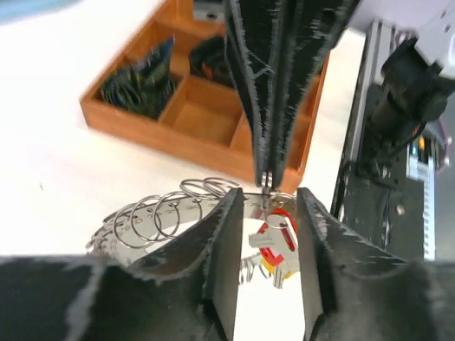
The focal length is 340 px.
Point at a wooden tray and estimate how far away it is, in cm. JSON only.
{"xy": [202, 128], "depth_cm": 43.5}
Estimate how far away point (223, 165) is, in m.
0.394
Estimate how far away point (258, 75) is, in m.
0.132
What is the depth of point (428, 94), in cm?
39.5
